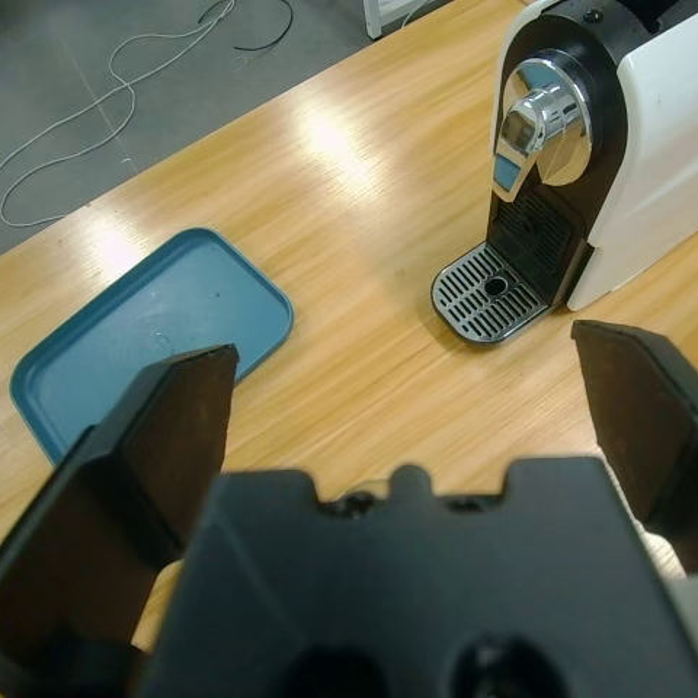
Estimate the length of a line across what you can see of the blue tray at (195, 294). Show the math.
Physical size: about 24.3 cm
Edge pixels: (36, 438), (256, 269)
Size in pixels = sqrt((256 - 36)^2 + (438 - 269)^2) = 277 px
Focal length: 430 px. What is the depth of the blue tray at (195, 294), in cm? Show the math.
Depth = focal length * physical size / size in pixels = 430 * 24.3 / 277 = 37.7 cm
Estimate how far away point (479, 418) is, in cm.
35.4
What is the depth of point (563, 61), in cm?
20.6
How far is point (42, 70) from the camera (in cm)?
181.7
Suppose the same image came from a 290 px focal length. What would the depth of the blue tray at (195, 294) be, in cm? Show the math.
Depth = focal length * physical size / size in pixels = 290 * 24.3 / 277 = 25.4 cm
